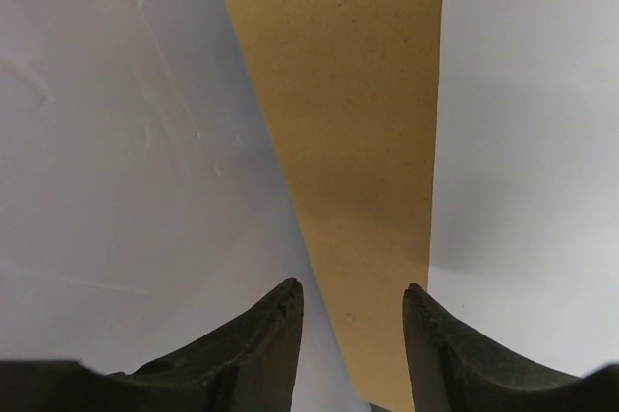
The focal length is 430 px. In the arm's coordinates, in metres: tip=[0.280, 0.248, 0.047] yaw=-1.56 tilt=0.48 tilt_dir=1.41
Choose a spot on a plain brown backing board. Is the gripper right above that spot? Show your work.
Plain brown backing board: at (340, 54)
Where the gripper would land: (380, 243)
Error right in the image ≈ -0.015 m
Error up in the image ≈ 0.070 m
Image right, in the arm's axes = (cos(yaw), sin(yaw)) = (cos(-1.56), sin(-1.56)) = (0.011, -1.000)
Image up, in the arm's axes = (-sin(yaw), cos(yaw)) = (1.000, 0.011)
Move = error right × image right + error up × image up = -0.015 × (0.011, -1.000) + 0.070 × (1.000, 0.011) = (0.070, 0.016) m
Target = tip + move = (0.280, 0.248) + (0.070, 0.016) = (0.350, 0.264) m
Distance to move = √(0.070² + 0.016²) = 0.072 m
Lined up (within 0.02 m)? 0.072 ≥ 0.02, so no
